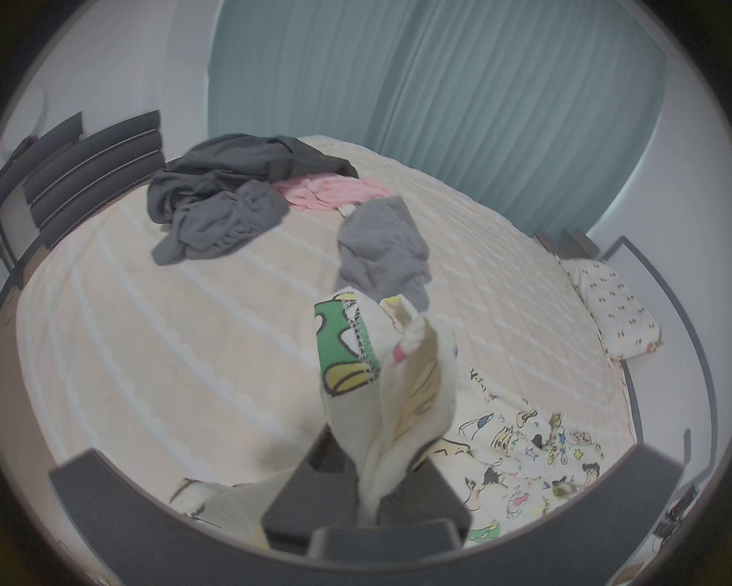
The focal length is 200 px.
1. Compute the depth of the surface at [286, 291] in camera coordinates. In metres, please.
0.242 m
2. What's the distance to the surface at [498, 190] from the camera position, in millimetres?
1075 mm
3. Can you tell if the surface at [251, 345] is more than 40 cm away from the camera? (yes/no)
no
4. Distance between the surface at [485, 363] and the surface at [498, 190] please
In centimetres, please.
134.5 cm
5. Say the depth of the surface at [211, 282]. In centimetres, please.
21.3 cm
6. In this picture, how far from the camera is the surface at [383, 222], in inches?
10.1 in
